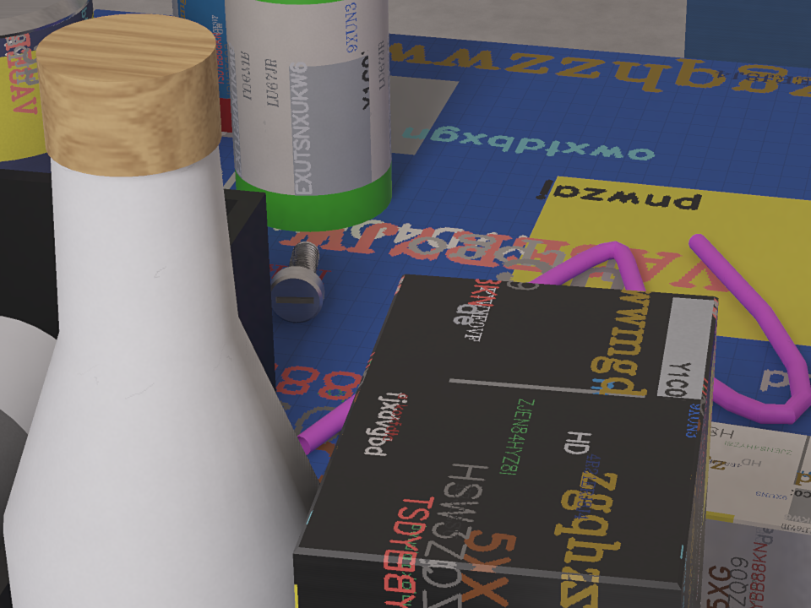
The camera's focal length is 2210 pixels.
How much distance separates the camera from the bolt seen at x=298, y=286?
0.751 m
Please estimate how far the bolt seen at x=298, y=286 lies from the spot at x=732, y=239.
0.167 m
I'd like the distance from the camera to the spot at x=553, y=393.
0.403 m
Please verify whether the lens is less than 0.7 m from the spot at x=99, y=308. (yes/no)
Yes
